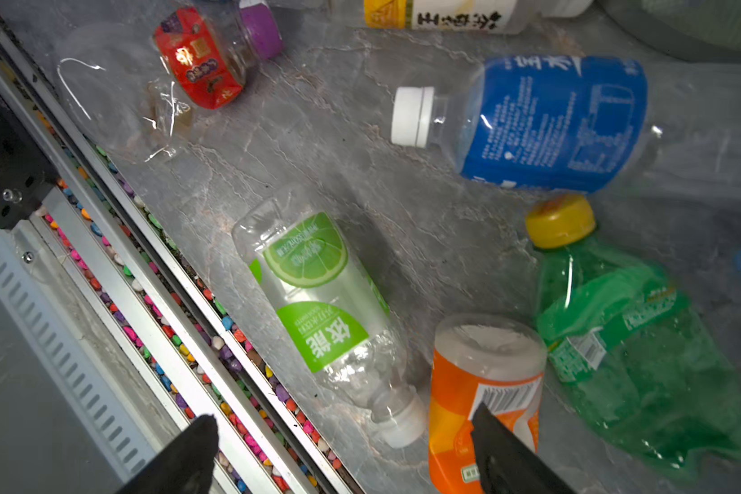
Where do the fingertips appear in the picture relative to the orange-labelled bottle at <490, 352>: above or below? In the picture, the fingertips are below the orange-labelled bottle at <490, 352>.
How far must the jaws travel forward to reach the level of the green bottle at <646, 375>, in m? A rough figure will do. Around 0.06 metres forward.
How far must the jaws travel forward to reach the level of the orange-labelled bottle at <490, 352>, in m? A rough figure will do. Around 0.06 metres forward.
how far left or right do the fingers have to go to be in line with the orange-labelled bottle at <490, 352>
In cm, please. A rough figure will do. 8 centimetres right, approximately.
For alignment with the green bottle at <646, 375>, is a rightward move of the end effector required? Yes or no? Yes.
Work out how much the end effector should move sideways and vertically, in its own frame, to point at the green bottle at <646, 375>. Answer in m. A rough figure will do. It's 0.17 metres right and 0.04 metres down in the gripper's frame.
